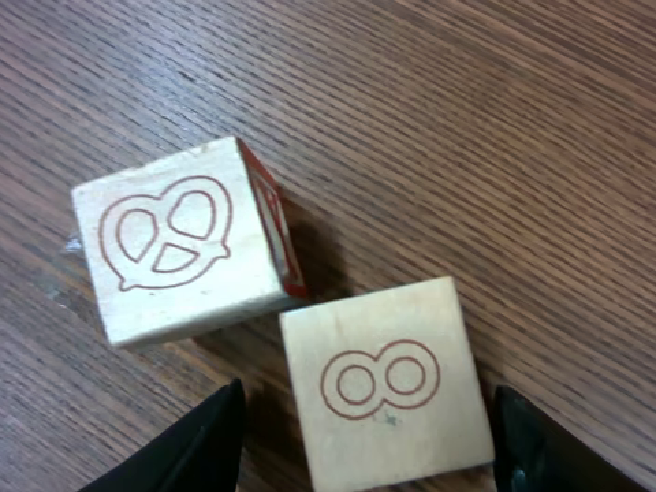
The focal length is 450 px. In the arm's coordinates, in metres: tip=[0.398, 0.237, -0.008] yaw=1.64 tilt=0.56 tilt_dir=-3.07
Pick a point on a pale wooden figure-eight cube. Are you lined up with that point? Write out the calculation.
Pale wooden figure-eight cube: pixel (384, 390)
Where the gripper would land: (366, 407)
Offset right in the image ≈ 0.003 m
Offset up in the image ≈ 0.008 m
Image right, in the arm's axes = (cos(yaw), sin(yaw)) = (cos(1.64), sin(1.64)) = (-0.069, 0.998)
Image up, in the arm's axes = (-sin(yaw), cos(yaw)) = (-0.998, -0.069)
Move = offset right × image right + offset up × image up = 0.003 × (-0.069, 0.998) + 0.008 × (-0.998, -0.069) = (-0.008, 0.002) m
Target = tip + move = (0.398, 0.237) + (-0.008, 0.002) = (0.390, 0.239) m
Length of the move = √((-0.008)² + 0.002²) = 0.008 m
Lined up (within 0.02 m)? 0.008 < 0.02, so yes
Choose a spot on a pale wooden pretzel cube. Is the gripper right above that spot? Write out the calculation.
Pale wooden pretzel cube: pixel (182, 260)
Where the gripper would land: (366, 407)
Offset right in the image ≈ -0.031 m
Offset up in the image ≈ 0.028 m
Image right, in the arm's axes = (cos(yaw), sin(yaw)) = (cos(1.64), sin(1.64)) = (-0.069, 0.998)
Image up, in the arm's axes = (-sin(yaw), cos(yaw)) = (-0.998, -0.069)
Move = offset right × image right + offset up × image up = -0.031 × (-0.069, 0.998) + 0.028 × (-0.998, -0.069) = (-0.026, -0.033) m
Target = tip + move = (0.398, 0.237) + (-0.026, -0.033) = (0.372, 0.204) m
Length of the move = √((-0.026)² + (-0.033)²) = 0.042 m
Lined up (within 0.02 m)? 0.042 ≥ 0.02, so no
